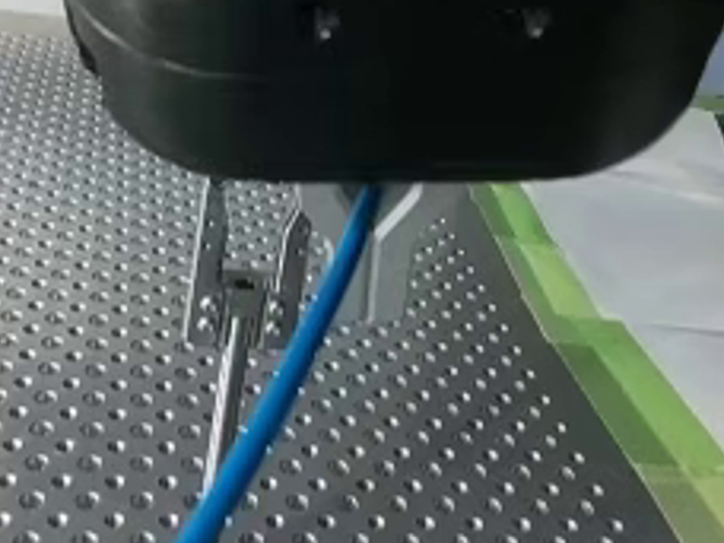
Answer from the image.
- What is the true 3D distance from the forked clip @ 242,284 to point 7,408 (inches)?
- Around 6.7 in.
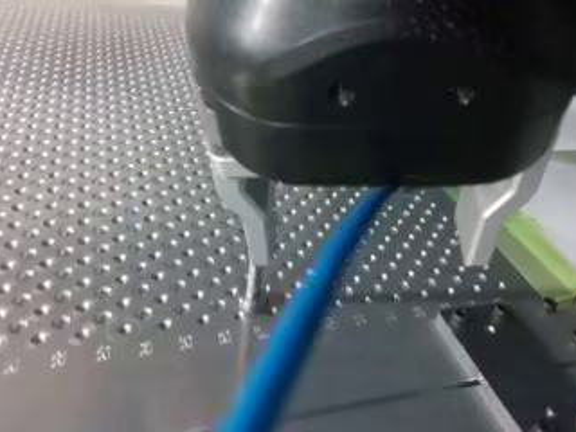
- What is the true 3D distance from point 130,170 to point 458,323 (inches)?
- Around 10.5 in.
